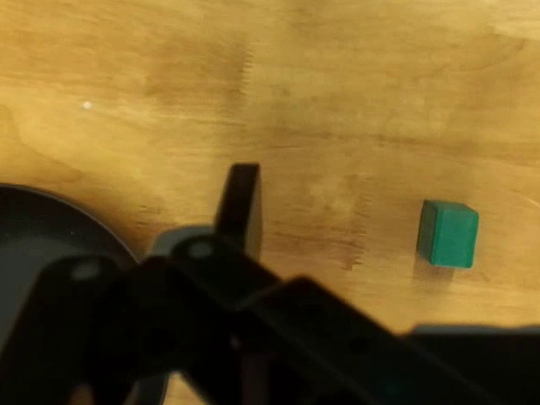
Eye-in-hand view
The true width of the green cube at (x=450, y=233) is 3.6 centimetres.
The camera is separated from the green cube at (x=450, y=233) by 35.2 centimetres.
